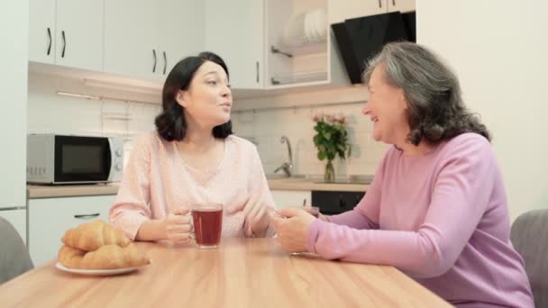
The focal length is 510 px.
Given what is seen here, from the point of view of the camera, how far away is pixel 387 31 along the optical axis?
3133mm

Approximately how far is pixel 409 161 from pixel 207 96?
0.72 metres

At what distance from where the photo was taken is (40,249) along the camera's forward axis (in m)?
2.49

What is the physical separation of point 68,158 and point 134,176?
4.48 ft

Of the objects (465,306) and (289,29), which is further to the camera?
(289,29)

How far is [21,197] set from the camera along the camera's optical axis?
92.9 inches

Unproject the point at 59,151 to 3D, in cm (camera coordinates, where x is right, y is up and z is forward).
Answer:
(-116, 1, 276)

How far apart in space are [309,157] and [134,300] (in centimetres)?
305

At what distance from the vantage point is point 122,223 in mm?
1491

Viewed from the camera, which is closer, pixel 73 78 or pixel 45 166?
pixel 45 166

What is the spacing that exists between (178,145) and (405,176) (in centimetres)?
80

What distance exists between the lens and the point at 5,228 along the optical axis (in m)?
1.39

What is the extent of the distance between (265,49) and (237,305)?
3.06 m

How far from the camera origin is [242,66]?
370 centimetres

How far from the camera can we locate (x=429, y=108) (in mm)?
1280

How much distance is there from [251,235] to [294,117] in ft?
7.73

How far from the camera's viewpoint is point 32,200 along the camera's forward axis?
245 cm

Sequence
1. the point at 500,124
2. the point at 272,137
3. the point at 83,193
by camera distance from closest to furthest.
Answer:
the point at 500,124 → the point at 83,193 → the point at 272,137

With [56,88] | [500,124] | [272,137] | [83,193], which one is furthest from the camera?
[272,137]

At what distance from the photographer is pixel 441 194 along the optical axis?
1.09 m

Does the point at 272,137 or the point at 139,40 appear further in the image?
the point at 272,137

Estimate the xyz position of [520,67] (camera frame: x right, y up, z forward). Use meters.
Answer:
(0.98, 0.35, 2.05)

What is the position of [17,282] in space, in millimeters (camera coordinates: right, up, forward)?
(-470, -235, 940)
